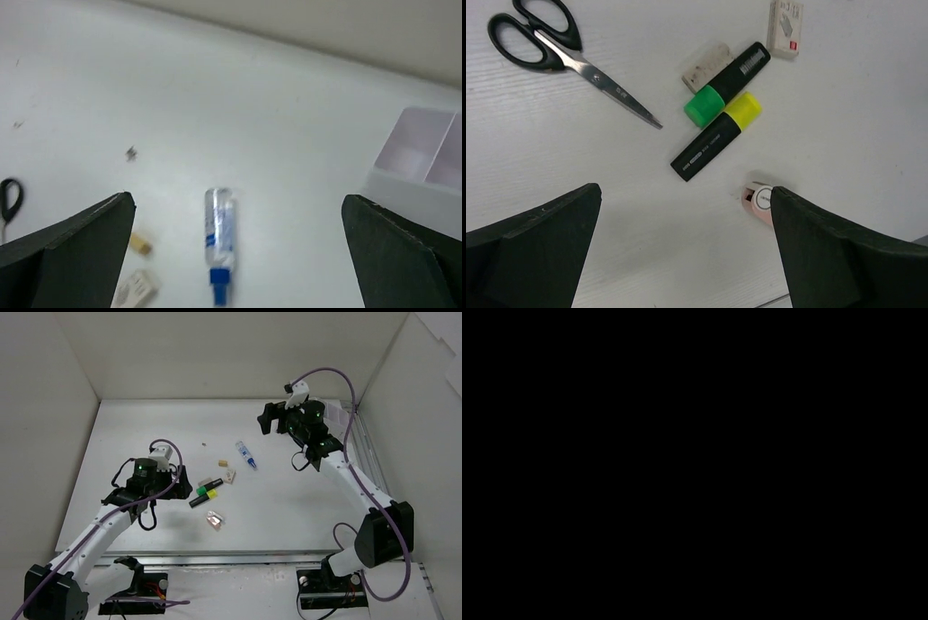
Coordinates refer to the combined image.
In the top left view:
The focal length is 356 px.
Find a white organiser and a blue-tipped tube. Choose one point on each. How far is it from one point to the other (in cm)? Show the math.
White organiser: at (454, 162), depth ≈ 39.9 cm
Blue-tipped tube: at (220, 243), depth ≈ 38.3 cm
Gap in the image plane ≈ 28.1 cm
Depth gap = 39.9 - 38.3 = 1.6 cm
Straight-line distance = √(gap in the image plane² + depth gap²) = √(28.1² + 1.6²) = 28.1 cm
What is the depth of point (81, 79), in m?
0.557
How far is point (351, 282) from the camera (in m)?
0.374
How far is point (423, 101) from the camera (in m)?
0.470
